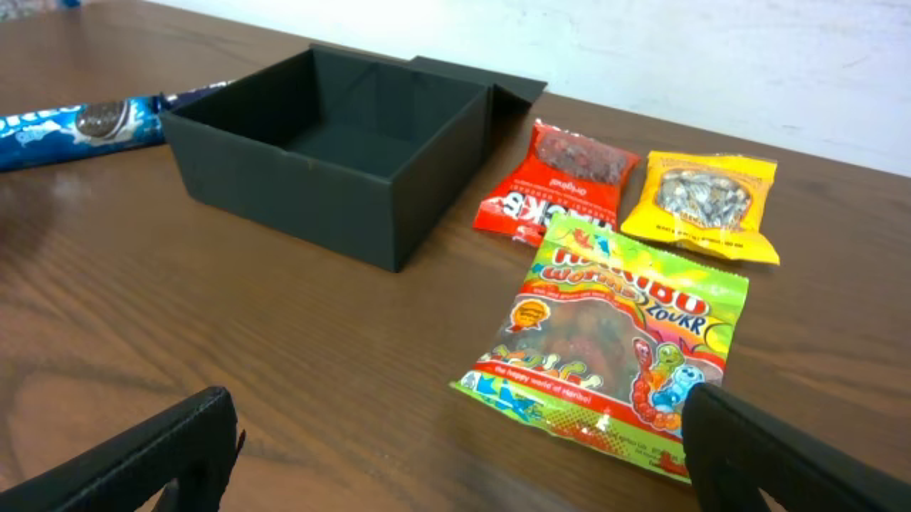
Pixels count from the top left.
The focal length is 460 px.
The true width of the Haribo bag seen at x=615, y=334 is 5.1in.
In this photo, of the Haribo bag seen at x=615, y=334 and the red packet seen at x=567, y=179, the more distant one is the red packet.
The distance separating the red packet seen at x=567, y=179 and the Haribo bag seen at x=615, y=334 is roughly 6.1in.
